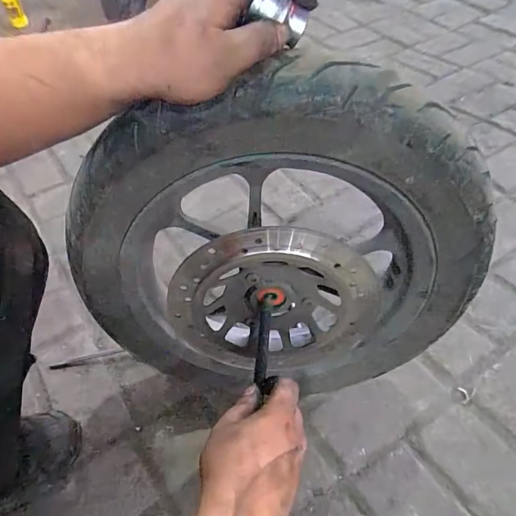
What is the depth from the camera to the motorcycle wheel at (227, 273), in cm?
40.6
